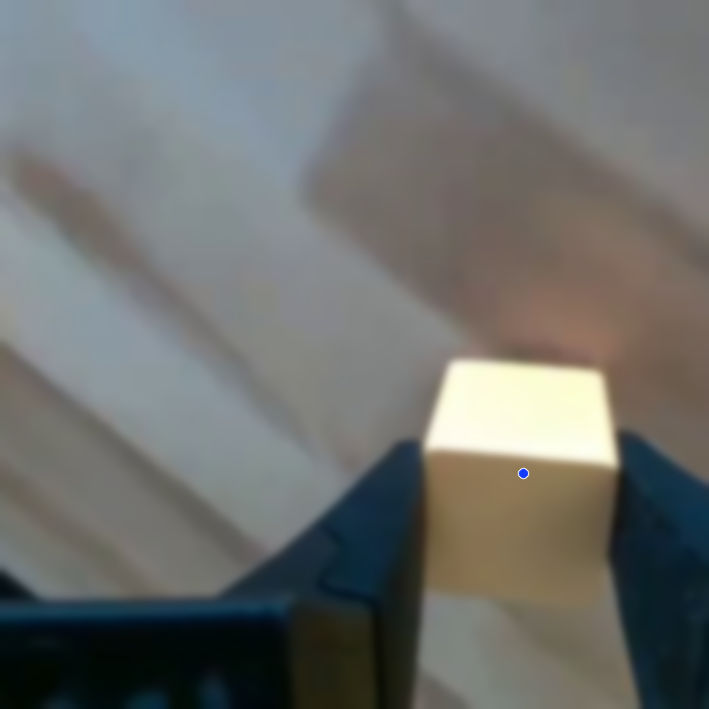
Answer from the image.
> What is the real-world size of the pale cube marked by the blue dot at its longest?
~4.0 cm
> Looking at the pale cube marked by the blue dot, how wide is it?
~2.8 cm
